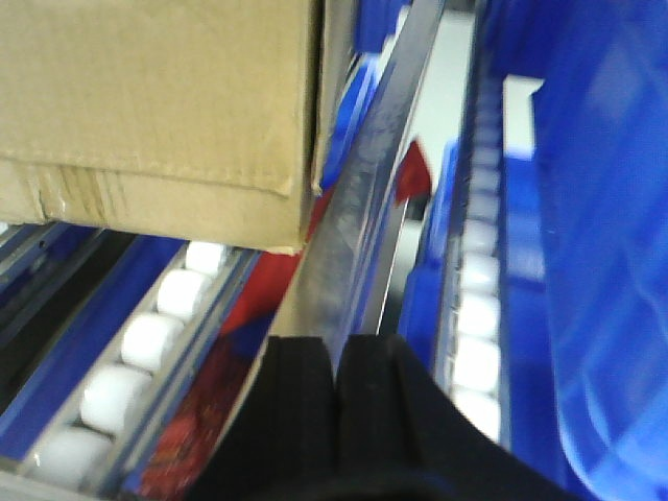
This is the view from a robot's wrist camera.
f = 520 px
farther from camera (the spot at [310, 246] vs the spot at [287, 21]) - the spot at [310, 246]
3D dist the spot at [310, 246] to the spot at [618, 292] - 16 cm
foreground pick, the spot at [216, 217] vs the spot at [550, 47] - the spot at [216, 217]
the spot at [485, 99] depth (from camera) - 52 cm
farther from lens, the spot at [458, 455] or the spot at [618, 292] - the spot at [618, 292]
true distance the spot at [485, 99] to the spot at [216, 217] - 33 cm
